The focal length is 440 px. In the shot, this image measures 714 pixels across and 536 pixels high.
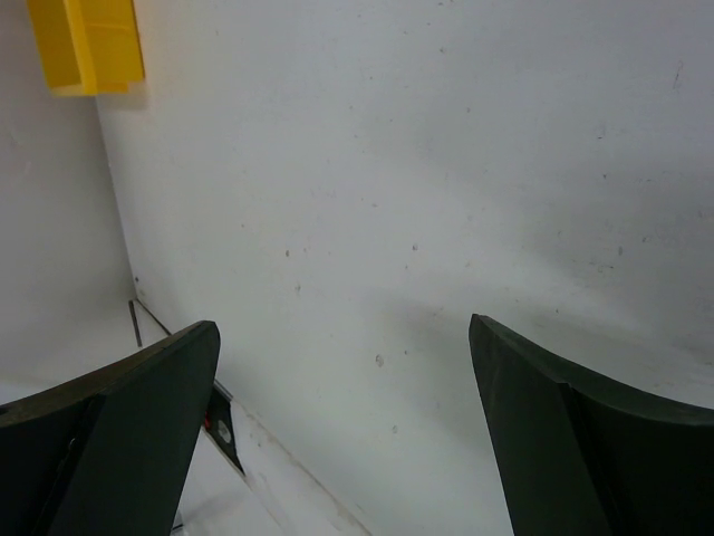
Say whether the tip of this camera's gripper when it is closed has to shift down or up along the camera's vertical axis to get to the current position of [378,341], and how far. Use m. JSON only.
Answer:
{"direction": "down", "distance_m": 0.022}

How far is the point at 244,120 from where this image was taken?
0.32m

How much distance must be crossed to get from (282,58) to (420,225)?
14.3cm

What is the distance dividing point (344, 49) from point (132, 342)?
2.486 feet

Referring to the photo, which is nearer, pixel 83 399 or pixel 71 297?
pixel 83 399

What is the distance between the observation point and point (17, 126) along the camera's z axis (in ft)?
2.09

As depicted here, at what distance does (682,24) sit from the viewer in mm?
122

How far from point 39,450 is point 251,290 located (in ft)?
1.06

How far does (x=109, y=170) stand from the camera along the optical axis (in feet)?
2.38

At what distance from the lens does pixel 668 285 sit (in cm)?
14.0

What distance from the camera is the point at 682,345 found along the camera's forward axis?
141 mm

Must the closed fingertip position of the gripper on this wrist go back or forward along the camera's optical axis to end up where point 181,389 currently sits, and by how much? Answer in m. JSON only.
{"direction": "back", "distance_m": 0.031}

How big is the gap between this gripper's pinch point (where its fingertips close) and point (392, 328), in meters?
0.11

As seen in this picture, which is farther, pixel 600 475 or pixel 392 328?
pixel 392 328

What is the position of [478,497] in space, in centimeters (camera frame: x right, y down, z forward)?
(6.3, 12.0, 23.2)

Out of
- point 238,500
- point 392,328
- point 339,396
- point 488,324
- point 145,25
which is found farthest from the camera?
point 238,500

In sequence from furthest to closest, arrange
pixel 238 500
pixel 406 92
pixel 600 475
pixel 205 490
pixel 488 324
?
pixel 205 490 → pixel 238 500 → pixel 406 92 → pixel 488 324 → pixel 600 475

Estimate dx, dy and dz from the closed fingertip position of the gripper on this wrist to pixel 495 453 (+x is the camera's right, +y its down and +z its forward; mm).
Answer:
(44, 33, -24)

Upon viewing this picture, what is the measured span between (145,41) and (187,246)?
211 millimetres

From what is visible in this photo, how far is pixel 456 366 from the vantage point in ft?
0.72

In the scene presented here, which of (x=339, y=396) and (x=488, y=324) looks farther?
(x=339, y=396)

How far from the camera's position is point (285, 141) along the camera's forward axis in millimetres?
290

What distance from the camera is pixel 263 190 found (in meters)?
0.33

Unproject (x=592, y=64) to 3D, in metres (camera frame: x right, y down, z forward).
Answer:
(0.076, -0.067, 0.141)

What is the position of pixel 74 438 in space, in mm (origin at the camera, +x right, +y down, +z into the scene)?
(-49, 29, 75)

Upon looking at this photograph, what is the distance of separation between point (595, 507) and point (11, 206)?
819mm

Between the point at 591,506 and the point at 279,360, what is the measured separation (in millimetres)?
327
